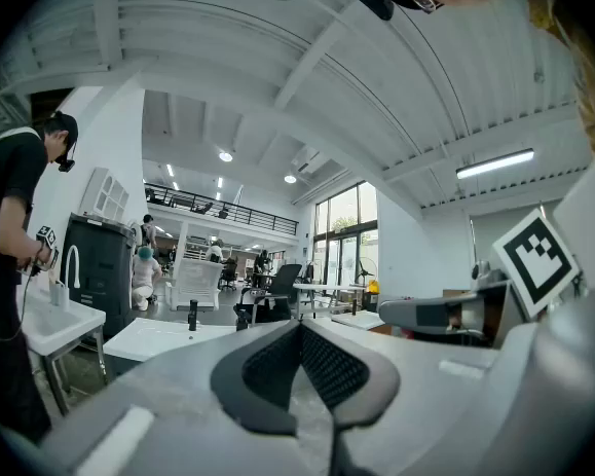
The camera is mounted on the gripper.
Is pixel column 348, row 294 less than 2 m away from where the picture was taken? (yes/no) no
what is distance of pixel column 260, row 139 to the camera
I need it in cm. 481.7 cm
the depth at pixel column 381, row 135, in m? 1.553 m
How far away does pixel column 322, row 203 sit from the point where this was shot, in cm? 659.6 cm
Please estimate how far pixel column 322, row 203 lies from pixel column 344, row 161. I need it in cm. 482.6 cm
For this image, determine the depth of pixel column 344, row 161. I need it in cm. 182.5 cm
